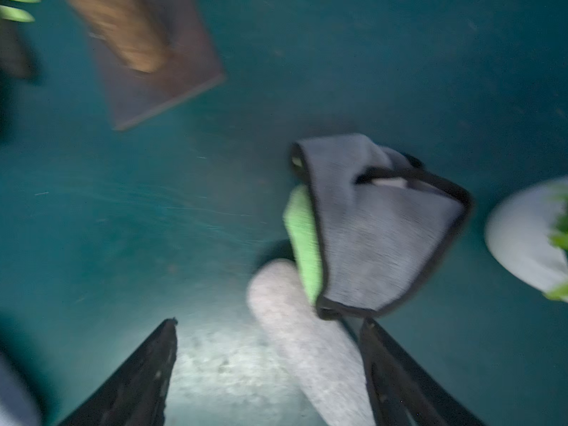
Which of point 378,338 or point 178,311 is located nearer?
point 378,338

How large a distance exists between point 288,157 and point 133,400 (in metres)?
0.24

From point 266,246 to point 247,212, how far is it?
0.134ft

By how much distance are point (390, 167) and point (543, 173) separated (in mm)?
174

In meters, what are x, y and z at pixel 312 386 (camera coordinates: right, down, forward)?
(0.025, 0.145, 0.222)

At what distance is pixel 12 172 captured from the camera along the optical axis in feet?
0.89

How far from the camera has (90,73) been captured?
281 millimetres

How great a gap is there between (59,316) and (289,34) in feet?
1.35

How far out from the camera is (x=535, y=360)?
0.26 metres

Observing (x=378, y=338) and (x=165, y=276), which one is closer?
(x=378, y=338)

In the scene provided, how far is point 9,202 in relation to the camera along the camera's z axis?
0.27 m

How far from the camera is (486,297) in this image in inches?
10.31

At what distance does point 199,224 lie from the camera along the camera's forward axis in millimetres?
266

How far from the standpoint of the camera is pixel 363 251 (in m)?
0.20

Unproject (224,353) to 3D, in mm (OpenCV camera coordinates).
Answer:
(-65, 140, 255)

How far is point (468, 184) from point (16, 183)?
20.90 inches

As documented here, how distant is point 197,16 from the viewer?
286mm

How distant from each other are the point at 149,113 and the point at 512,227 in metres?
0.37

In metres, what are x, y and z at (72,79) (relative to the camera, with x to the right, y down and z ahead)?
(-0.276, -0.161, 0.281)

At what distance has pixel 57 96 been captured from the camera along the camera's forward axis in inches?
10.98
